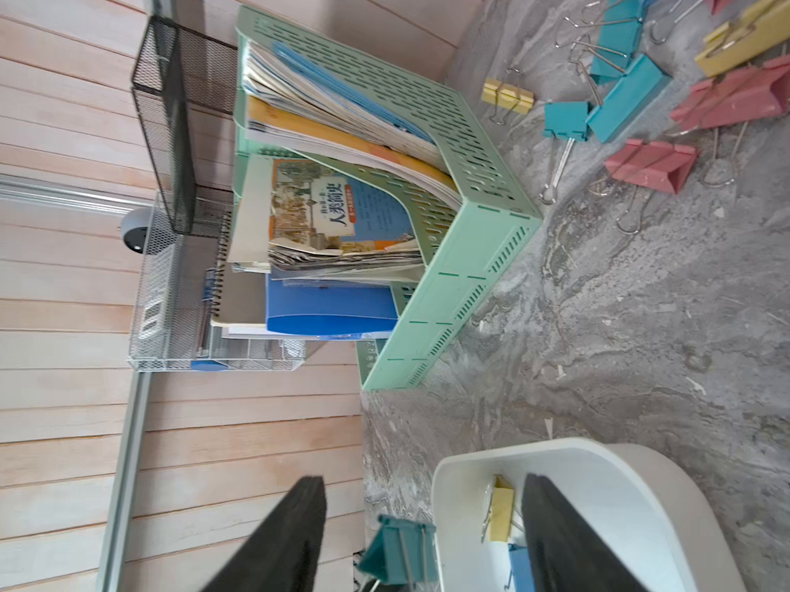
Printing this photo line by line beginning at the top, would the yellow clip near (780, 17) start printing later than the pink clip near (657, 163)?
no
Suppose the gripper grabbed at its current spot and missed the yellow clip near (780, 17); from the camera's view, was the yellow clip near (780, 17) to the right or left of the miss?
right
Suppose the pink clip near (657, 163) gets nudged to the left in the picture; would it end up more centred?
yes
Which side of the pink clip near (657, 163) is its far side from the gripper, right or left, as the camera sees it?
right
